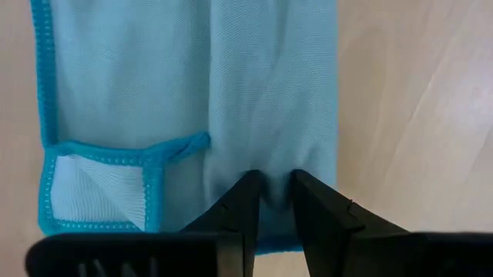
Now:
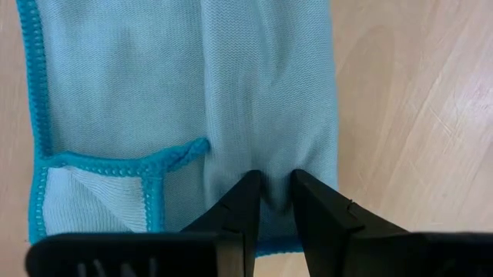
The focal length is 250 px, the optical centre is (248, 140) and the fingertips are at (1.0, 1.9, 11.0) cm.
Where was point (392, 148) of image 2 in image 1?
[386, 150]
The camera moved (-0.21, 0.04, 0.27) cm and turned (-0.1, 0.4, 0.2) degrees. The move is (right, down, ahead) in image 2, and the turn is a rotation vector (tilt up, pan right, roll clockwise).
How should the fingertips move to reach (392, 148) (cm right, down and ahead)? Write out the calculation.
Same point in image 1: (386, 150)
Lens distortion: small
Without the rotation = (386, 150) rotated by (0.1, -0.4, -0.2) degrees = (384, 149)
Shift in x = 384 - 392 = -8 px, too small to triangulate
Depth ~ 10.6 cm
Right of the camera = (x - centre x) * depth / focal length = (392 - 248) * 10.6 / 250 = 6.1 cm
Down from the camera = (y - centre y) * depth / focal length = (148 - 140) * 10.6 / 250 = 0.3 cm
Offset = (right, down, depth) - fingertips = (6.1, 0.3, 10.6) - (1.0, 1.9, 11.0) = (5.1, -1.6, -0.4) cm
If I closed now, would that point be between the fingertips? no
